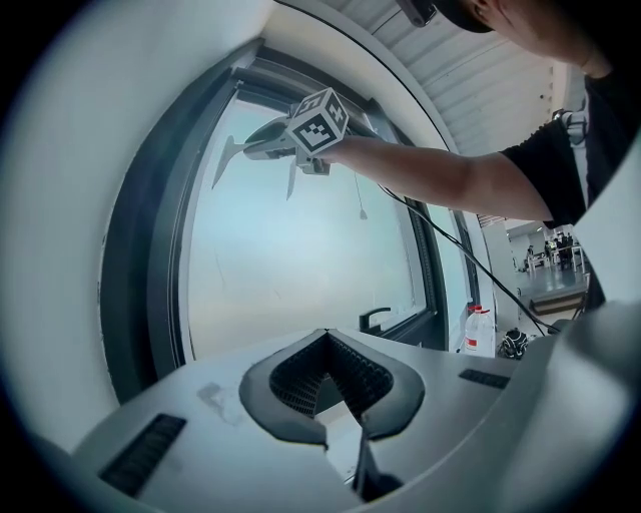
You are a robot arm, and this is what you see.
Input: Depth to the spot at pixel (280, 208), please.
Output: 35.2 cm
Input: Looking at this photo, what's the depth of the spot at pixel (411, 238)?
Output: 63.3 cm
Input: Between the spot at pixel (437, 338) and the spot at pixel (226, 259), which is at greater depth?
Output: the spot at pixel (437, 338)
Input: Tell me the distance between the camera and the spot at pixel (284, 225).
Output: 34.9 cm
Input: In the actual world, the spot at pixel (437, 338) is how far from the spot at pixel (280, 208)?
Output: 81.6 cm
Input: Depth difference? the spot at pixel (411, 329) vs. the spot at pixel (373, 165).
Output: 17.6 cm
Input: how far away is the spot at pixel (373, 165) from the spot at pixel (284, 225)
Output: 23.0 cm
